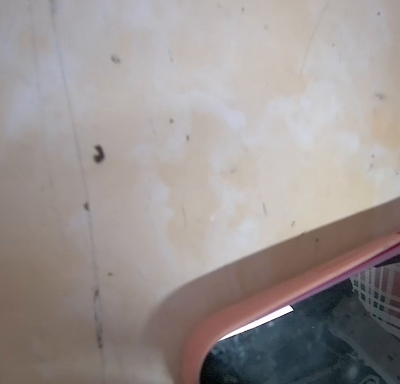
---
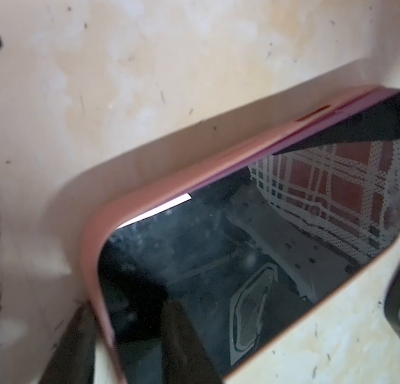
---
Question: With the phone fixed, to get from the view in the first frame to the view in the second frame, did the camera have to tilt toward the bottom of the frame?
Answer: yes

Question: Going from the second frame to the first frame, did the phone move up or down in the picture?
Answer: down

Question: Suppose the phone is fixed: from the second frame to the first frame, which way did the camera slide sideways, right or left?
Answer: left

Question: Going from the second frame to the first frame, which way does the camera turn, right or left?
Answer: left

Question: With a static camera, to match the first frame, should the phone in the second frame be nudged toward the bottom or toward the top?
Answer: toward the bottom

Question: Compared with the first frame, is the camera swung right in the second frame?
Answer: yes

